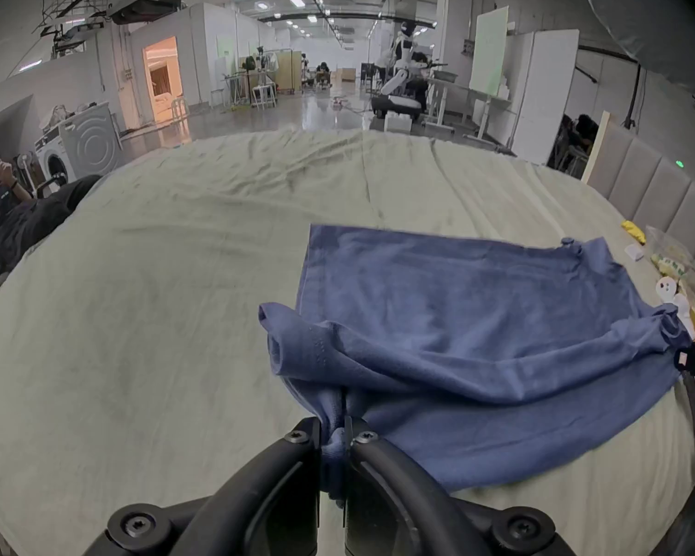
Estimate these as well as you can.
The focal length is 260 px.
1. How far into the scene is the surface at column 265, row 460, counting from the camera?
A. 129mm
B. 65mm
B.
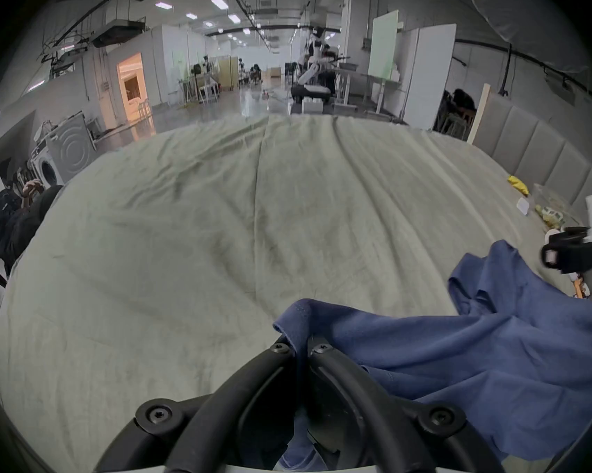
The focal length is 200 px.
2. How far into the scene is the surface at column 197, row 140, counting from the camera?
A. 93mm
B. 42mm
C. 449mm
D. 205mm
C.
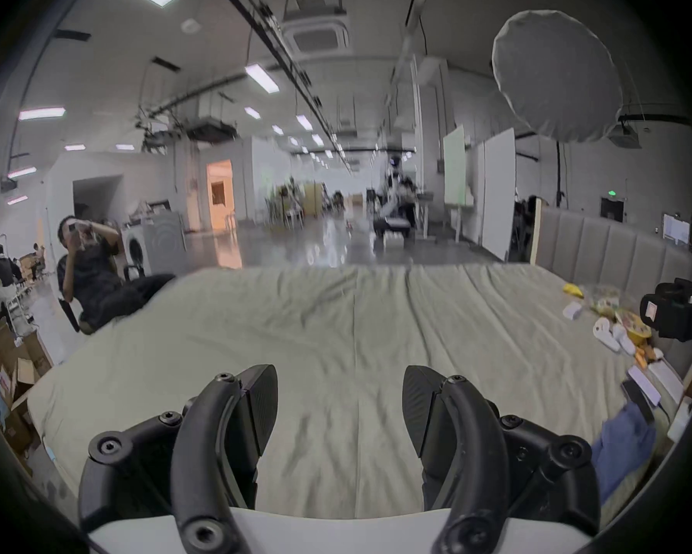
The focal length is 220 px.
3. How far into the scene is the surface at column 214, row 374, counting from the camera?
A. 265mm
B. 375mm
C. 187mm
B.
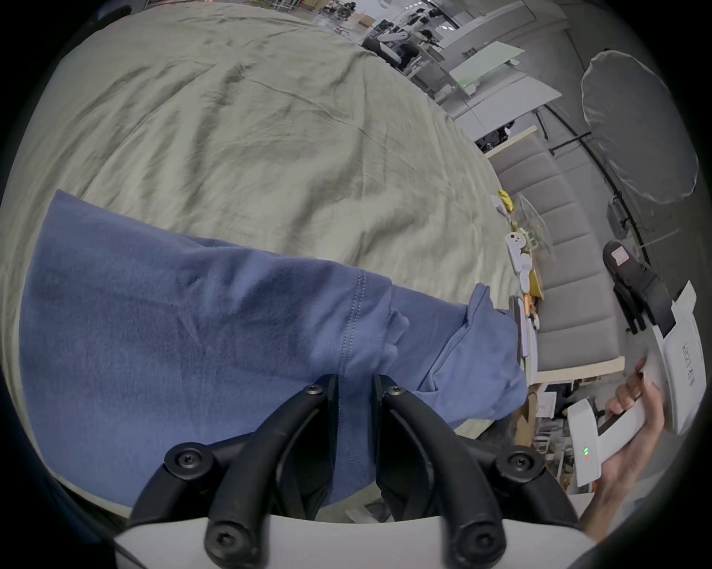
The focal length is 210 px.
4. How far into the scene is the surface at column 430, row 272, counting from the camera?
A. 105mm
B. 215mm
B.
